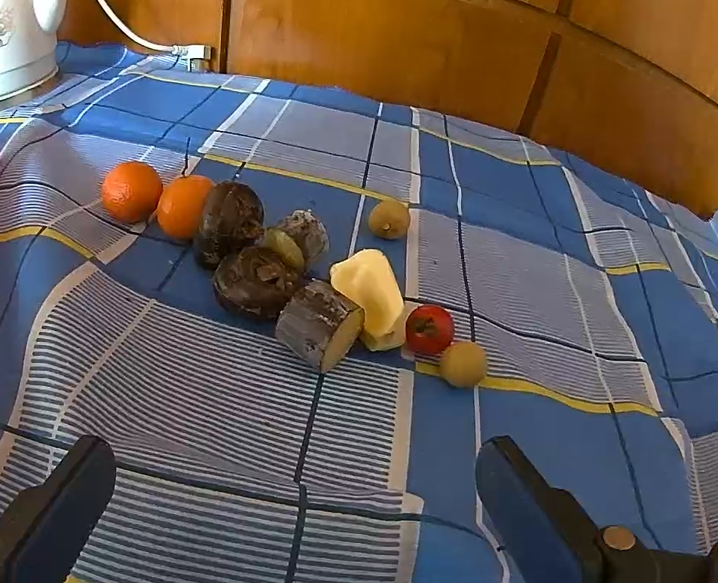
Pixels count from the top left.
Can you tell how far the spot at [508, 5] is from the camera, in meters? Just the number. 0.446
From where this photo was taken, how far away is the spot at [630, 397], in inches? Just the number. 9.8
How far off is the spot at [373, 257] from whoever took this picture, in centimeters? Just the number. 23.5
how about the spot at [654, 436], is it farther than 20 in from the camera no
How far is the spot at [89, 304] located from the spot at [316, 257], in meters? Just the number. 0.124
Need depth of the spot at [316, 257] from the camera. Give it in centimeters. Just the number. 25.6
